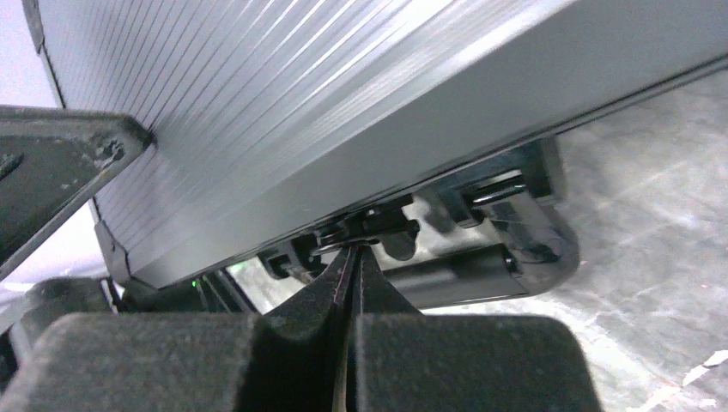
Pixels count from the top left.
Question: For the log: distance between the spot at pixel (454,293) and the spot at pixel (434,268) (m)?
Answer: 0.014 meters

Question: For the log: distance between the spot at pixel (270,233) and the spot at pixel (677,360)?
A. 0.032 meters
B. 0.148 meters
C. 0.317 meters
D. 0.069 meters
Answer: B.

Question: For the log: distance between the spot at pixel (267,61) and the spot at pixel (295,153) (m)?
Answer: 0.022 meters

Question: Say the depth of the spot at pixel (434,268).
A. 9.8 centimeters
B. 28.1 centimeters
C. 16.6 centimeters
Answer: C.

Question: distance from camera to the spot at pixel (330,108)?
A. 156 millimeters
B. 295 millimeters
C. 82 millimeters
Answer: C.

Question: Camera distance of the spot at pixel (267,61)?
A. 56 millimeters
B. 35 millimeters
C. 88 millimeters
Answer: C.

